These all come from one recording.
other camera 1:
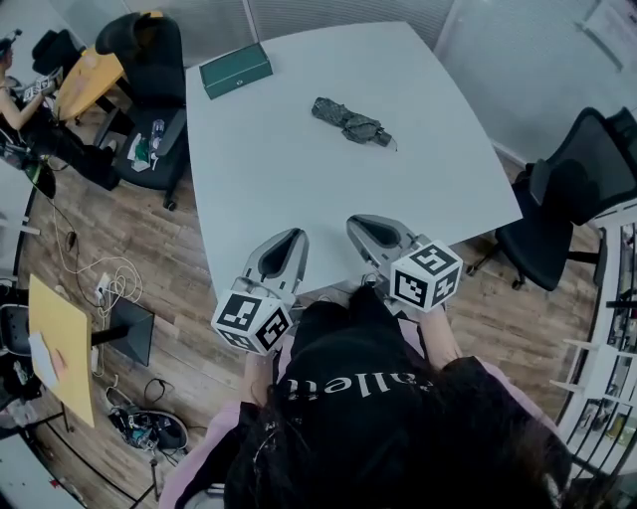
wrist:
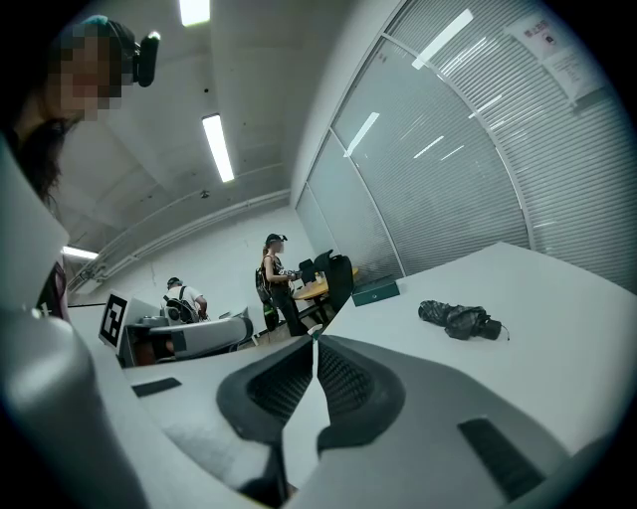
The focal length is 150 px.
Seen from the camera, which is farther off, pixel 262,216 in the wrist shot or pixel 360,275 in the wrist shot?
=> pixel 262,216 in the wrist shot
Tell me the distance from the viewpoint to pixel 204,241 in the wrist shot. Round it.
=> about 2.6 metres
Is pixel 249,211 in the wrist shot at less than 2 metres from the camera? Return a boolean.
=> false
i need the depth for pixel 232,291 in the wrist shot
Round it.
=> about 2.6 metres
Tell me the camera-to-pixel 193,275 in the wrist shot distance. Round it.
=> about 2.4 metres
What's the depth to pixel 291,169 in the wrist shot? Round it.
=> about 2.4 metres
